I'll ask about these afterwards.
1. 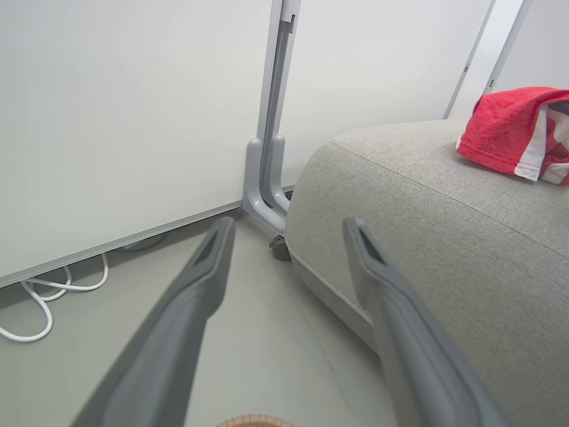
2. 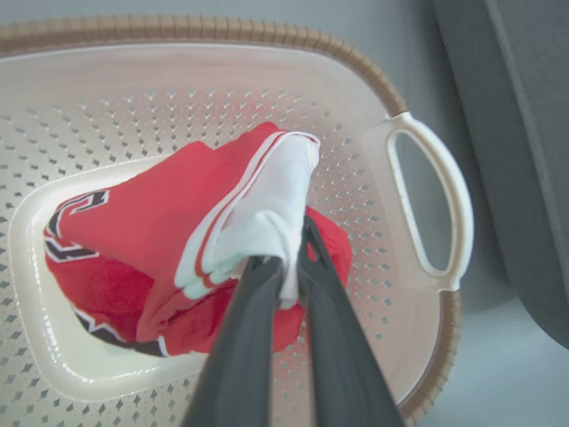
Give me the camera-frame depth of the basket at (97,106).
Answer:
18.2 cm
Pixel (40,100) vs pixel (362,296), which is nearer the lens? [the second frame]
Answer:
pixel (40,100)
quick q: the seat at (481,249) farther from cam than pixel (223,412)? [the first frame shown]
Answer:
no
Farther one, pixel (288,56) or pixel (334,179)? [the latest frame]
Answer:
pixel (334,179)
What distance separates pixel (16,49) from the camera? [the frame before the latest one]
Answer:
34.1 cm
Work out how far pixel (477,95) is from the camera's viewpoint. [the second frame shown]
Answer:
33.5 cm
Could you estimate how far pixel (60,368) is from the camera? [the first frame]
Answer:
43.5 cm
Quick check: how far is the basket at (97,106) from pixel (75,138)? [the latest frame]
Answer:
3.5 cm
